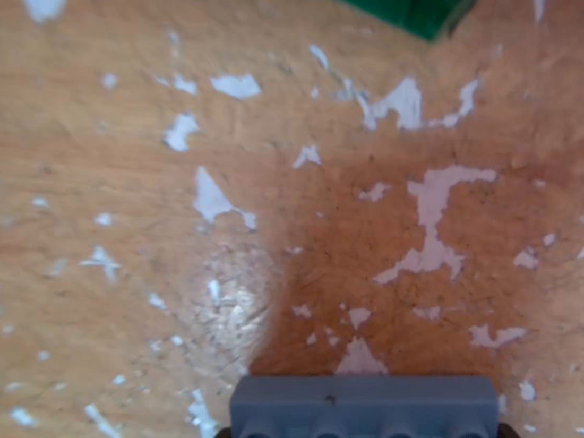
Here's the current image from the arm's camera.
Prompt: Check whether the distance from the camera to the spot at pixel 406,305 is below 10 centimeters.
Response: yes

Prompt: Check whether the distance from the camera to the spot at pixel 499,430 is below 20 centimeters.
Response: yes

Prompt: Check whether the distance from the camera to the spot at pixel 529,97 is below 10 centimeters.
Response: yes

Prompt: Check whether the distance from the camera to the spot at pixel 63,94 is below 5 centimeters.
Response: no

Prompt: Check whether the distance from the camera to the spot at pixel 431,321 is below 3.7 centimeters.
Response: no

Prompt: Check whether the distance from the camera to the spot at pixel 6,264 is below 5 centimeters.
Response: no

